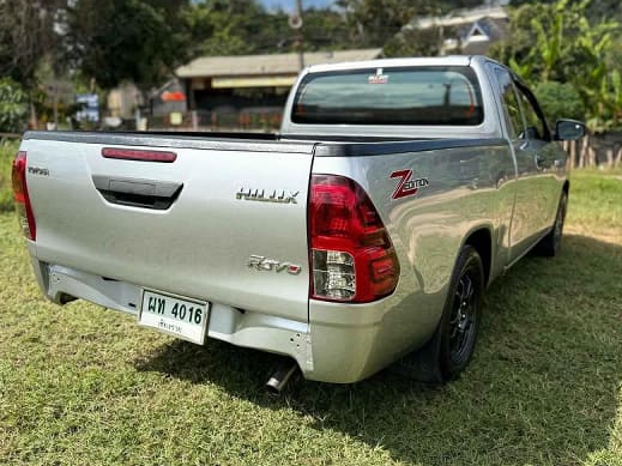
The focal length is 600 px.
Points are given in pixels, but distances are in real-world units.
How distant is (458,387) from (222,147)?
1801mm

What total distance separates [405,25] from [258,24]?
16133 mm

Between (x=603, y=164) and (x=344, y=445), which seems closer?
(x=344, y=445)

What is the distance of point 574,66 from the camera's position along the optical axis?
15.9 metres

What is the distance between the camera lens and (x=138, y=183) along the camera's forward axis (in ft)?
8.57

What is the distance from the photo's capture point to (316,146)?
2.22 meters

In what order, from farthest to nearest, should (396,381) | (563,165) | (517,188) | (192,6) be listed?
1. (192,6)
2. (563,165)
3. (517,188)
4. (396,381)

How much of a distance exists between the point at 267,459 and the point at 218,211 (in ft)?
3.54

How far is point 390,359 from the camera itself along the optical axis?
8.51 ft

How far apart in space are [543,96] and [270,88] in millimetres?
22941

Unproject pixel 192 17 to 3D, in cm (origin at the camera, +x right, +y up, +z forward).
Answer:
(-648, 1178, 3294)

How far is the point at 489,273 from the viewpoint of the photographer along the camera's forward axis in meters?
3.64

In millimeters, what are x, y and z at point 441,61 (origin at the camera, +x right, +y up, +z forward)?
(896, 1175, 4148)

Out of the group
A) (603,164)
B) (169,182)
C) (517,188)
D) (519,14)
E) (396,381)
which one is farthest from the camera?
(519,14)

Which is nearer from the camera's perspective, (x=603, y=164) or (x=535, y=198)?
(x=535, y=198)

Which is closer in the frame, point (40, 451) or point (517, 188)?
point (40, 451)

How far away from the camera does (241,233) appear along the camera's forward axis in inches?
93.4

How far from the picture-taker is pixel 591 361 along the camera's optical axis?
3.53 metres

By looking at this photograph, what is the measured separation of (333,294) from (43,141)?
173 cm

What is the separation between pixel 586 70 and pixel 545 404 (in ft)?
49.6

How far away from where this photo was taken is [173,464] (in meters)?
2.51

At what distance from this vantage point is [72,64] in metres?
21.9

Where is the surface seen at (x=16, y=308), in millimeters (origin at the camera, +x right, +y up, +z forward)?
(-2065, -529, 4201)
